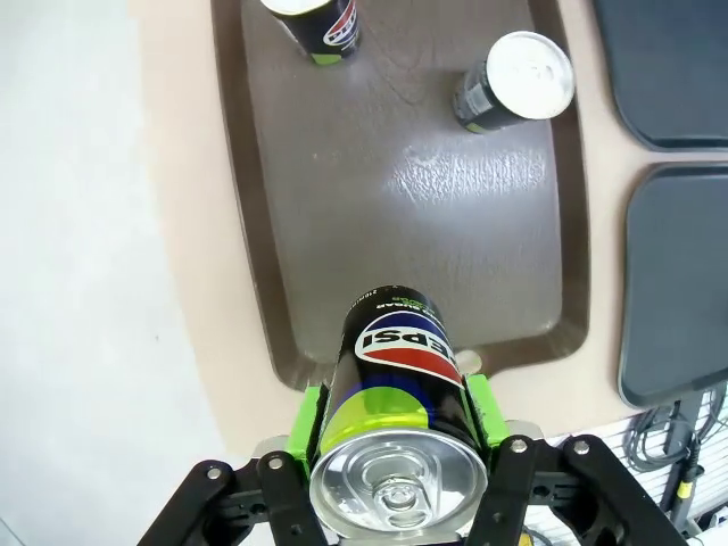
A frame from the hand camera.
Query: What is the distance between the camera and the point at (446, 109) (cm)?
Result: Close to 31.0 centimeters.
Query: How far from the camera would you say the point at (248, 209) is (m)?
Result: Looks like 0.322 meters.
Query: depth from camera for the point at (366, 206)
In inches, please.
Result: Roughly 13.3 inches from the viewpoint.
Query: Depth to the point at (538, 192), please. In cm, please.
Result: About 32.9 centimeters.
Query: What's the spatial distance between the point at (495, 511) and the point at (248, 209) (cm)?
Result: ~30.1 centimeters
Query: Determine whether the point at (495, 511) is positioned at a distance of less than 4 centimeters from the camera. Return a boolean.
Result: False
